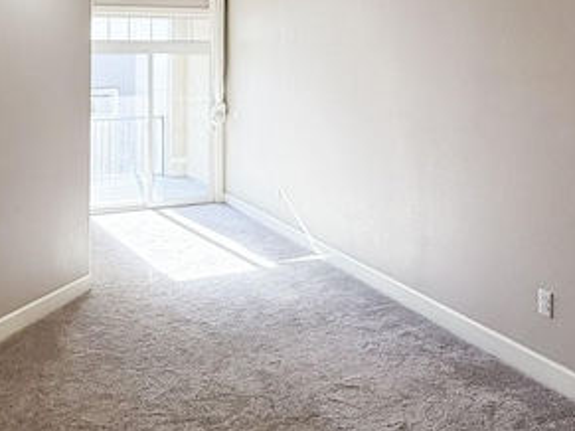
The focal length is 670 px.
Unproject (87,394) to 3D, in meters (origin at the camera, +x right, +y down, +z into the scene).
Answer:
(-0.94, 0.84, 3.05)

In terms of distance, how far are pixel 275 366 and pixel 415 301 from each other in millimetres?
1275

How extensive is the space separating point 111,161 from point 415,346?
4.99 metres

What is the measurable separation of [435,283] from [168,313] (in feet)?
5.43

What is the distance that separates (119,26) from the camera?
23.4ft

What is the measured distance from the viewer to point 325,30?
5.32 metres

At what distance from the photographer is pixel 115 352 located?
3532mm

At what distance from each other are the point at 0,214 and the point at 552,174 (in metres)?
2.85

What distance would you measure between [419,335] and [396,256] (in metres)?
0.74

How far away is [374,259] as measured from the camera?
16.0 ft

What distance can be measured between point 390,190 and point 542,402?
180 cm

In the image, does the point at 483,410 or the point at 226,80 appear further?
the point at 226,80

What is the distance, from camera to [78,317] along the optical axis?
13.2 ft

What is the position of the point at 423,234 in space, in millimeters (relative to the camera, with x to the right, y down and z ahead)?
(831, 116, 4289)

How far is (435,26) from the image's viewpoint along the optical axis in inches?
157

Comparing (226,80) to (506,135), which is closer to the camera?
(506,135)

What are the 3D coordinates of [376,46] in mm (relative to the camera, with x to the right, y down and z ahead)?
(584, -1144, 4630)

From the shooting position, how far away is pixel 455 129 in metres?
3.91

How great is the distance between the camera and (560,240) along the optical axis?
10.7 ft

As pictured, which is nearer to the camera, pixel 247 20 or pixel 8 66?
pixel 8 66

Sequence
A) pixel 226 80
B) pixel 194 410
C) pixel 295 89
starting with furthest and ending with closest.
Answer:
pixel 226 80, pixel 295 89, pixel 194 410

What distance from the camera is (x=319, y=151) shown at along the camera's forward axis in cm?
559

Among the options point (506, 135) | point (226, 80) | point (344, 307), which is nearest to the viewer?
point (506, 135)
